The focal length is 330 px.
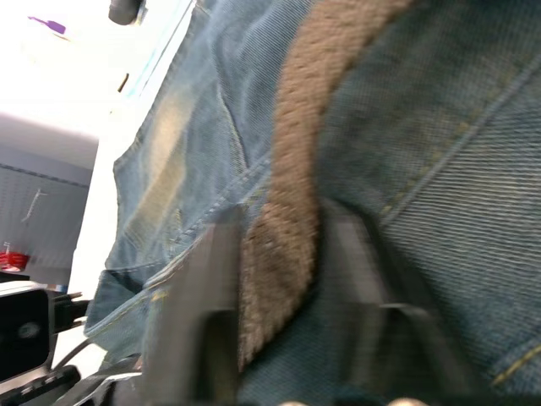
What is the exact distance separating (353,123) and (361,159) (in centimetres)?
1.1

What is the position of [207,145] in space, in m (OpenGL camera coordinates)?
(-0.043, 0.039, -0.232)

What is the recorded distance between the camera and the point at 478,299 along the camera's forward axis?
0.237ft

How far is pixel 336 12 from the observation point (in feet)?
0.255

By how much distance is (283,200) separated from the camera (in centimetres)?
8.9

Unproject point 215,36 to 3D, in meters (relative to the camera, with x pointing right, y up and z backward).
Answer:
(-0.042, 0.128, -0.257)

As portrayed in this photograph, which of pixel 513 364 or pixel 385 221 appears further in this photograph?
pixel 385 221

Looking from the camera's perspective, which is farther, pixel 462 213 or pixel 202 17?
pixel 202 17

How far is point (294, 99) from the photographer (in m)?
0.086

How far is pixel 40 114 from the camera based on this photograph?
85.7cm

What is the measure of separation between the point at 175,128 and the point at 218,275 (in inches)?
10.27

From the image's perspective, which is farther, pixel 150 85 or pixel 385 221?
pixel 150 85

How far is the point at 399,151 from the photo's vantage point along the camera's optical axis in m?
0.088

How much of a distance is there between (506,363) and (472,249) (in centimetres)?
2.4

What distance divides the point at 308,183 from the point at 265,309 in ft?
0.121

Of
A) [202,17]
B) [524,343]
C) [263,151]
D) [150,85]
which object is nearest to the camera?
[524,343]

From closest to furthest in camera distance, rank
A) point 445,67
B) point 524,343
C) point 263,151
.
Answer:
1. point 524,343
2. point 445,67
3. point 263,151

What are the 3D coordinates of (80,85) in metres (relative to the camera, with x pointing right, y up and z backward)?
(-0.447, 0.274, -0.780)

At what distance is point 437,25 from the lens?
0.270 ft

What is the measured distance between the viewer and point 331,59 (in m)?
0.081

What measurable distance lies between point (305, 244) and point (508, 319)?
4.7cm

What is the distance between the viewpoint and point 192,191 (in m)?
0.238

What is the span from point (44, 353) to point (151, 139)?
242 millimetres
